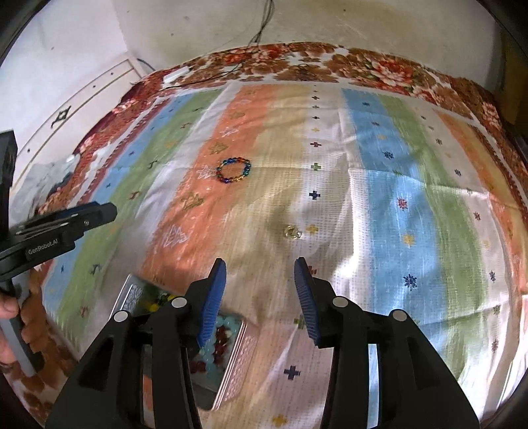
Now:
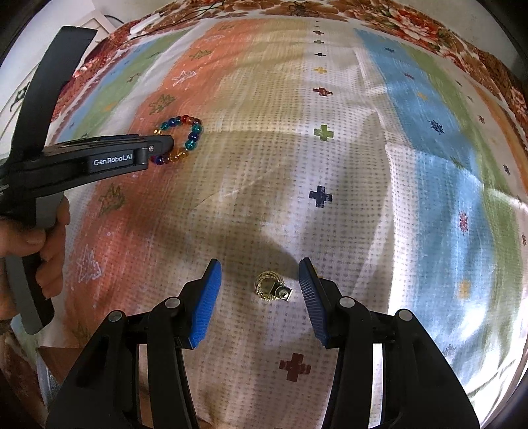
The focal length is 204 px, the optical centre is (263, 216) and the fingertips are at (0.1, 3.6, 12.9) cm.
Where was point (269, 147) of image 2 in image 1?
[288, 174]
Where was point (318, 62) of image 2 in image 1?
[314, 124]
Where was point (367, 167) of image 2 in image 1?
[338, 181]
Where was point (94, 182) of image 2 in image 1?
[174, 190]
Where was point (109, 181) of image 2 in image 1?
[187, 190]
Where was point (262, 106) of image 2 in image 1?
[283, 153]
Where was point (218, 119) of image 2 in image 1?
[259, 160]
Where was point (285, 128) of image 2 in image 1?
[296, 165]
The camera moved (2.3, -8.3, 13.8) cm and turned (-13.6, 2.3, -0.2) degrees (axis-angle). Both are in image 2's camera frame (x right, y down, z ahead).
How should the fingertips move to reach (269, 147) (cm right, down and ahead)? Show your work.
In image 1: (288, 174)
Lens distortion: too large to triangulate
Estimated depth ≈ 15.5 cm
Right of the camera ≈ 0.5 cm
Down from the camera ≈ -5.5 cm
Offset = (right, down, depth) − fingertips = (0.5, -5.5, 15.5) − (0.1, 3.6, 12.9) = (0.4, -9.1, 2.6) cm
Between the fingers? no
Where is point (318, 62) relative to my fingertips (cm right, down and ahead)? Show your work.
In image 1: (314, 124)
Lens distortion: too large to triangulate
Estimated depth ≈ 20.1 cm
Right of the camera ≈ 7.1 cm
Down from the camera ≈ -19.9 cm
Offset = (right, down, depth) − fingertips = (7.1, -19.9, 20.1) − (0.1, 3.6, 12.9) = (7.0, -23.5, 7.2) cm
Between the fingers? no
